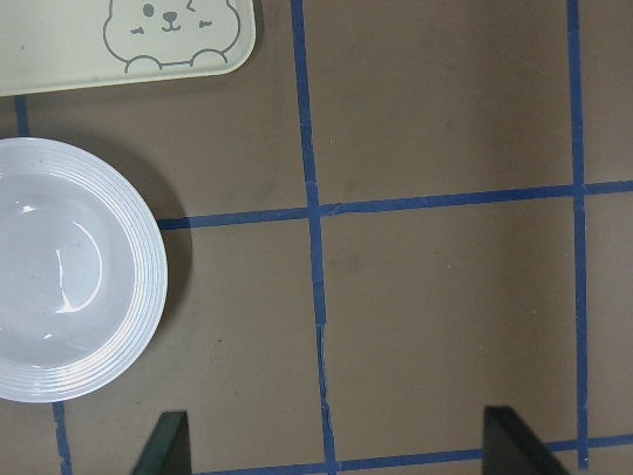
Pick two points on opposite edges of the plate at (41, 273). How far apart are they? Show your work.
Real size: about 22.5 cm
Edges: (41, 138), (41, 401)
Size in the image = 401 - 138 = 263 px
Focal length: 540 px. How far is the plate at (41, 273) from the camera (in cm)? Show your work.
Depth = focal length * real size / size in the image = 540 * 22.5 / 263 = 46.2 cm
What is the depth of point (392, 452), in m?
0.51
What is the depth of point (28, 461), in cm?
50.2
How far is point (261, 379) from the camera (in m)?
0.50
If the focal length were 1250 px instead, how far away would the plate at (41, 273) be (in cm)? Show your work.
Depth = focal length * real size / size in the image = 1250 * 22.5 / 263 = 106.9 cm
